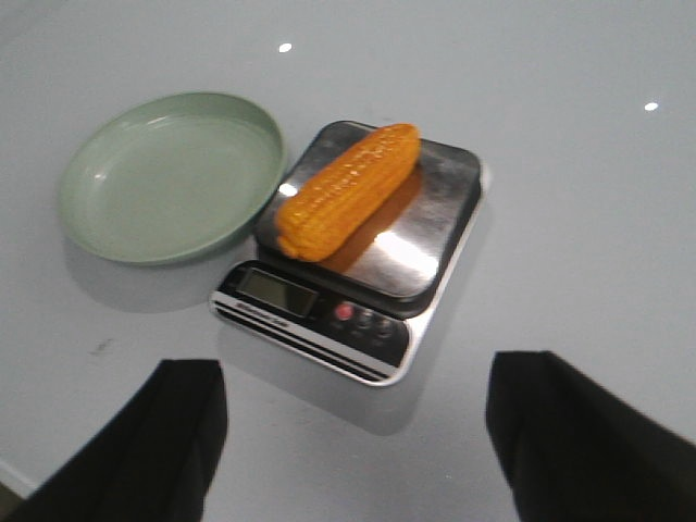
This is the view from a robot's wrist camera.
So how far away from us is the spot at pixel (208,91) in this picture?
Close to 50.9 centimetres.
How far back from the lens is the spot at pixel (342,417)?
It's roughly 33.7 centimetres from the lens.
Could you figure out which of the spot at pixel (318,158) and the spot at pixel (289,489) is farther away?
The farther one is the spot at pixel (318,158).
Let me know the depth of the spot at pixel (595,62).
Looks like 51.0 centimetres.
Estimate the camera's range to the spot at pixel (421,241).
The spot at pixel (421,241) sits about 36.2 centimetres away.
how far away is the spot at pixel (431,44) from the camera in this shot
Roughly 56.1 centimetres from the viewpoint.
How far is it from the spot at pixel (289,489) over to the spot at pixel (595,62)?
~45.9 centimetres
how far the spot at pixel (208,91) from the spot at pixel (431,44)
Estimated: 23.4 centimetres.
